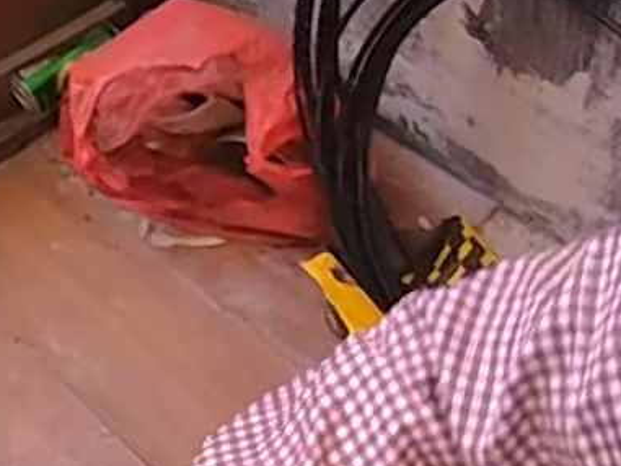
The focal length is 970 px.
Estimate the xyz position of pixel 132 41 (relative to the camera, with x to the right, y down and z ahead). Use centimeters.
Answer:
(-23.0, -25.1, 129.9)

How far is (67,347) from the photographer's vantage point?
1252mm

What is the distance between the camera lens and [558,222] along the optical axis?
1254 mm

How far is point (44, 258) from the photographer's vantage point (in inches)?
53.78

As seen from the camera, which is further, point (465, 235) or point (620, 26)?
point (465, 235)

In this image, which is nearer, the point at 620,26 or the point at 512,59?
the point at 620,26

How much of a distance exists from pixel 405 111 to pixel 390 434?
1029 millimetres

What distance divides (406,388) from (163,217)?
1.022m

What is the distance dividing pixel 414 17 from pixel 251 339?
0.454m

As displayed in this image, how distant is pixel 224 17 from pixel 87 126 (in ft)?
0.724

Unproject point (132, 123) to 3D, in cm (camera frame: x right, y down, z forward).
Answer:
(-21.7, -13.6, 123.0)

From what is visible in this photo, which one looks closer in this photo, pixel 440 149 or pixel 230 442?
pixel 230 442

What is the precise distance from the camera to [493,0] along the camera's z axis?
1.073 m

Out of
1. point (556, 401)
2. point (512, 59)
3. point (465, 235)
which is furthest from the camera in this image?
point (465, 235)

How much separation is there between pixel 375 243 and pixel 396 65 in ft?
0.865

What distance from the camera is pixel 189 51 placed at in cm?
124.7

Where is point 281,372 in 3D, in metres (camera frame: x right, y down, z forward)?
(-0.035, 0.174, 1.242)

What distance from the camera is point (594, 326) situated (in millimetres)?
310

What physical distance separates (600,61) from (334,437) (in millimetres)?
738

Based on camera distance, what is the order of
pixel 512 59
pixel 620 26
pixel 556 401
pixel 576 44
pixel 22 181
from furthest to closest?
pixel 22 181, pixel 512 59, pixel 576 44, pixel 620 26, pixel 556 401

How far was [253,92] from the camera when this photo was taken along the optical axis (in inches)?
47.95

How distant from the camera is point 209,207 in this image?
132.7cm

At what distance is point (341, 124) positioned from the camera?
116.9cm
